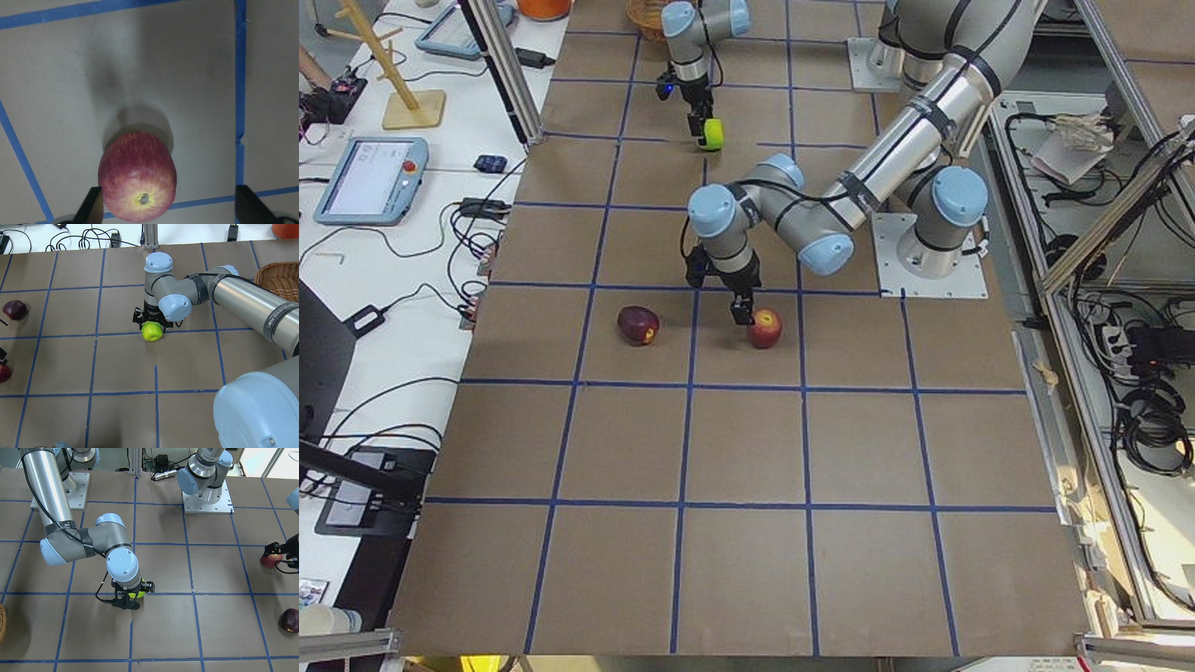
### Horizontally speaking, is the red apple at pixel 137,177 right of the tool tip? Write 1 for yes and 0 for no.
0

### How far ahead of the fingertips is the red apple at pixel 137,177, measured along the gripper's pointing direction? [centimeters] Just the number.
2.0

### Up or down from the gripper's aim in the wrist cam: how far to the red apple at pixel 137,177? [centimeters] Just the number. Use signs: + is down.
-0.2

